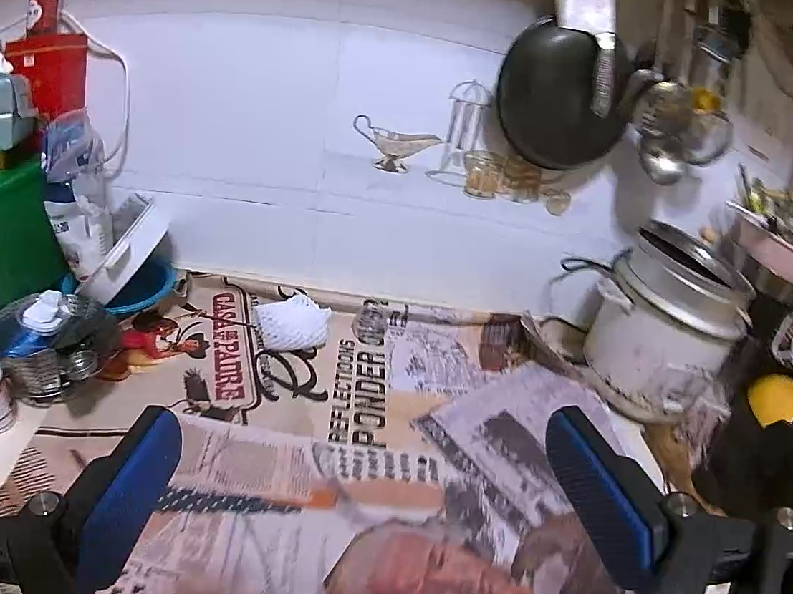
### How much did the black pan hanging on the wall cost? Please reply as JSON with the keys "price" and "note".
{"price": null, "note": "The photo doesn't show what the pan cost."}

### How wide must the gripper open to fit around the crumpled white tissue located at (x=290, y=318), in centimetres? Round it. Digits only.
11

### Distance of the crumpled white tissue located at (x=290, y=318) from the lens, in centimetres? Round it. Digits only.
61

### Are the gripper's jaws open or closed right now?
The gripper is open, with a wide gap between its two jaws.

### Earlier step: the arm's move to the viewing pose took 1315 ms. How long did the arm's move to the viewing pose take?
1315 ms

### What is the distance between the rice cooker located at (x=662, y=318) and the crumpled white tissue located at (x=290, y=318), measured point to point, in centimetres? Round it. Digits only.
53

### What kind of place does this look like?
It looks like a kitchen counter against a white wall, with cookware around it.

